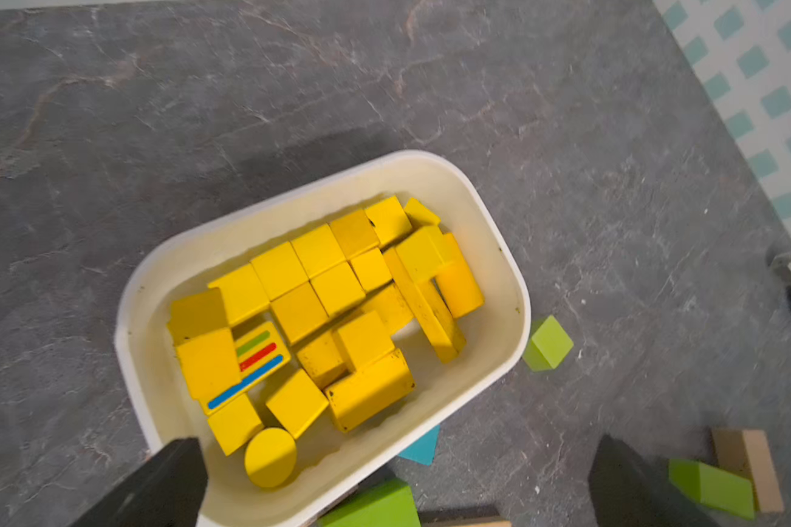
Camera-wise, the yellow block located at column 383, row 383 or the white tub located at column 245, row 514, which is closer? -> I'd say the white tub.
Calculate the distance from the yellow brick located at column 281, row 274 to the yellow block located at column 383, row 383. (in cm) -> It comes to 10 cm.
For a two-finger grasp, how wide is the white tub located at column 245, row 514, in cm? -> About 16 cm.
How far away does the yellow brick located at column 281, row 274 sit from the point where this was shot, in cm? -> 28 cm, roughly.
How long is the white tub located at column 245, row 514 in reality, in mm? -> Estimated 245 mm.
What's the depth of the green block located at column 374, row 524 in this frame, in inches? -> The depth is 10 in.
